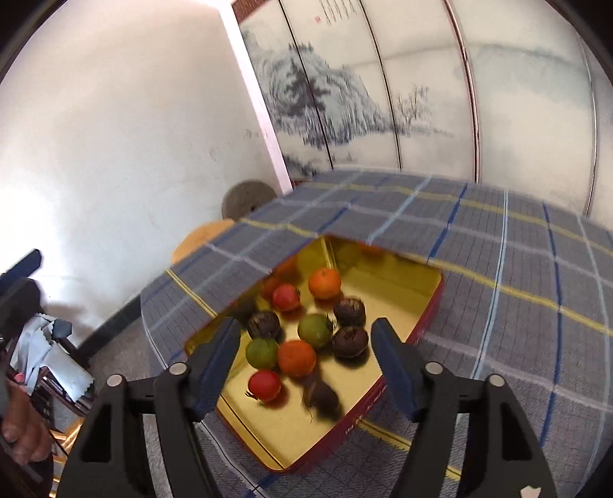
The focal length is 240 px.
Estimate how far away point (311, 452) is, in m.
0.12
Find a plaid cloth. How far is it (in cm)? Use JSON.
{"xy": [501, 270], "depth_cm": 23.6}
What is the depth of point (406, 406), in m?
0.06
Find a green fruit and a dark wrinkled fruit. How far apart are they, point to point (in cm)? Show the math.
Green fruit: at (316, 327), depth: about 22.7 cm
Dark wrinkled fruit: at (349, 312), depth: about 24.5 cm
Difference in the image plane: about 3.9 cm
Depth difference = 24.5 - 22.7 = 1.8 cm
Total distance = sqrt(difference in the image plane^2 + depth difference^2) = sqrt(3.9^2 + 1.8^2) = 4.3 cm
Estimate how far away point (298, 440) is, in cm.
16.2
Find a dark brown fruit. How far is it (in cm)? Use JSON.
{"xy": [263, 325], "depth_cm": 25.0}
